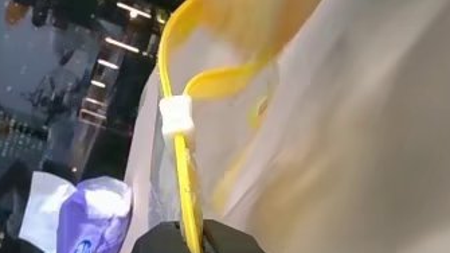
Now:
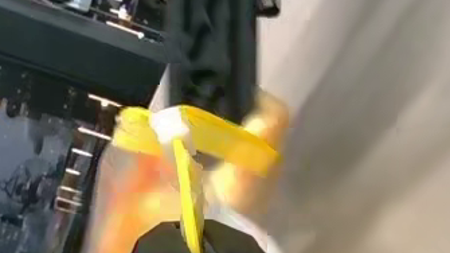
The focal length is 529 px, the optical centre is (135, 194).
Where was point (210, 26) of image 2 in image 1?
out of view
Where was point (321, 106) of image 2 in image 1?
out of view
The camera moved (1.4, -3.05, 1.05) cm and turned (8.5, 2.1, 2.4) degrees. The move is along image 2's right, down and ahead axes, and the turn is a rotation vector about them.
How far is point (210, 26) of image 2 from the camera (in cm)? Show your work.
Match in image 1: out of view, so can't triangulate
Depth by eye ≈ 15.6 cm
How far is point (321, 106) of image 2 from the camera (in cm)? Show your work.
Match in image 1: out of view, so can't triangulate
Depth by eye ≈ 23.5 cm
